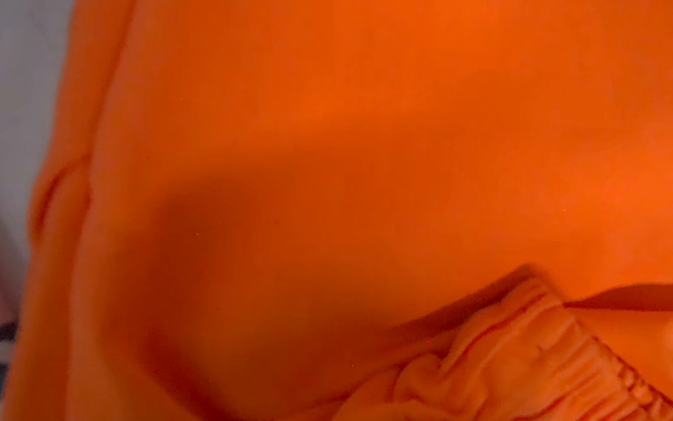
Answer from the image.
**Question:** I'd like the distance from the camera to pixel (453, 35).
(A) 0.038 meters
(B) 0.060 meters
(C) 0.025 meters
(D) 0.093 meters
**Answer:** (D)

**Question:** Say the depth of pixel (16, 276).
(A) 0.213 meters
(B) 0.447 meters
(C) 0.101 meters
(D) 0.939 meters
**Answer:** (C)

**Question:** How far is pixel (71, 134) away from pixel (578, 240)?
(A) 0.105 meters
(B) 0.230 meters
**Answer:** (A)

